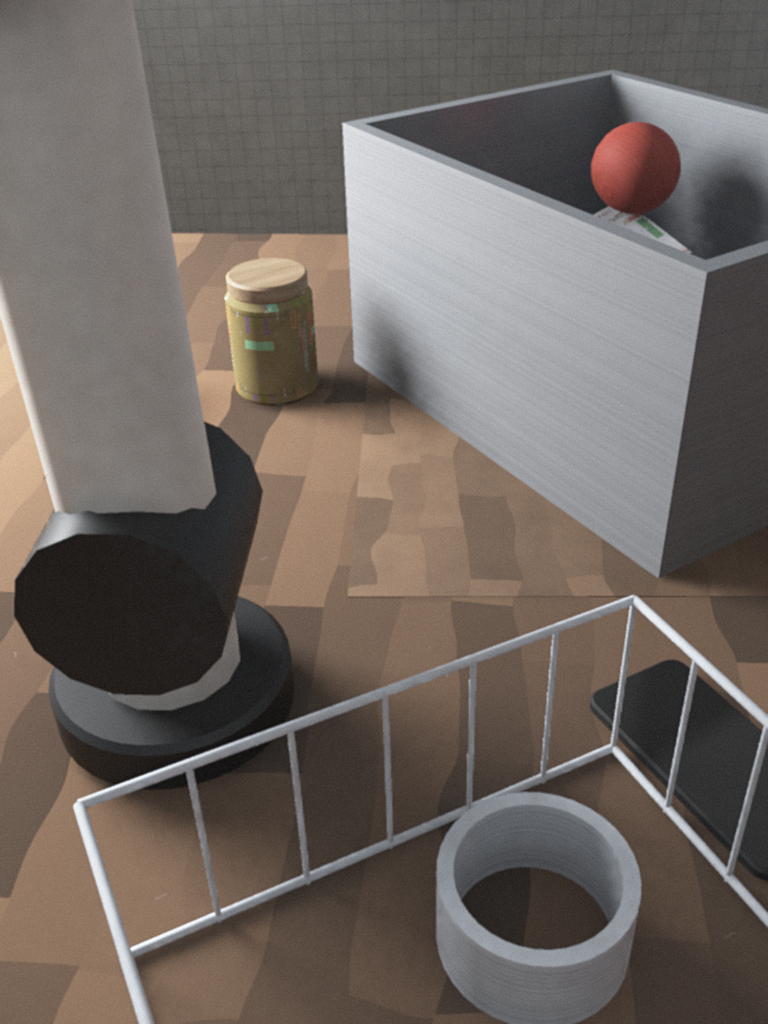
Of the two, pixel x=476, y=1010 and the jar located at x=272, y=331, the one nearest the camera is pixel x=476, y=1010.
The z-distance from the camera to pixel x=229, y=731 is 0.565 meters.
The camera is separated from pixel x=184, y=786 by 0.570 meters.
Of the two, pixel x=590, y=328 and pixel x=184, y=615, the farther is pixel x=590, y=328.
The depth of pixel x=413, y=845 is 0.540 meters.
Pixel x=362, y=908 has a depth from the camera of 0.510 meters.
